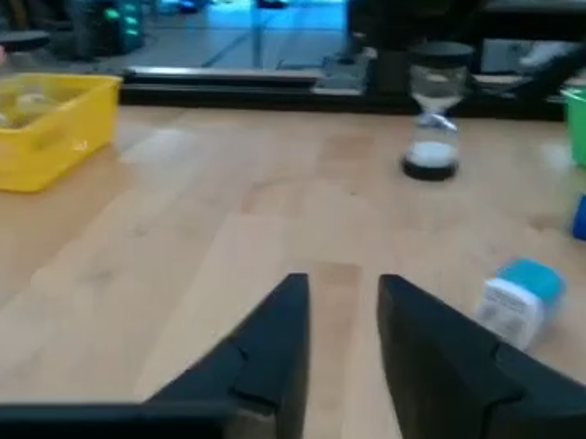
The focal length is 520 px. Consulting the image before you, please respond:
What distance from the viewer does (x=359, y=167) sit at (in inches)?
17.07

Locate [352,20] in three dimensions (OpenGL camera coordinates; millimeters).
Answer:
(65, 218, -562)

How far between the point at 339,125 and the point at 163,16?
188.56 inches

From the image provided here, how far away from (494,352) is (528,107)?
1.683 feet

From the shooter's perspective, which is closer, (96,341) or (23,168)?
(96,341)

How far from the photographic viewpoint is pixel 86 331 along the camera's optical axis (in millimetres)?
266

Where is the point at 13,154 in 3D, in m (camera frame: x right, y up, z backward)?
(-0.205, 0.048, -0.381)

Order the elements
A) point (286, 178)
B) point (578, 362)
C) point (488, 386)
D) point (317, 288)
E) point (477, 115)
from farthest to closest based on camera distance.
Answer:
point (477, 115) → point (286, 178) → point (317, 288) → point (578, 362) → point (488, 386)

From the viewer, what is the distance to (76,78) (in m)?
0.487

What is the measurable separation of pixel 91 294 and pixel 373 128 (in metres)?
0.323

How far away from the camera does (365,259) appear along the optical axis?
0.318 meters

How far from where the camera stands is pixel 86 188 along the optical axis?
0.409 meters

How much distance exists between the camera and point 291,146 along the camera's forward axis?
1.577 ft

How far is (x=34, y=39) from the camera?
44.2 centimetres

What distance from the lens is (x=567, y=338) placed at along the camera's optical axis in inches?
10.01

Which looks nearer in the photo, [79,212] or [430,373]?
[430,373]

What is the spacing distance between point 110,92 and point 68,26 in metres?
4.112

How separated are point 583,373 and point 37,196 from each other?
375 millimetres

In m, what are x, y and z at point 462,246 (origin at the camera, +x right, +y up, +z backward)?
(0.106, -0.016, -0.327)

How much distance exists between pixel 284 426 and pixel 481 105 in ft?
1.726

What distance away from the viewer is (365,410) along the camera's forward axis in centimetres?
22.0

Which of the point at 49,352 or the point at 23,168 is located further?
the point at 23,168

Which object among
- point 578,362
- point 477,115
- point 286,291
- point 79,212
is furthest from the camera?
point 477,115
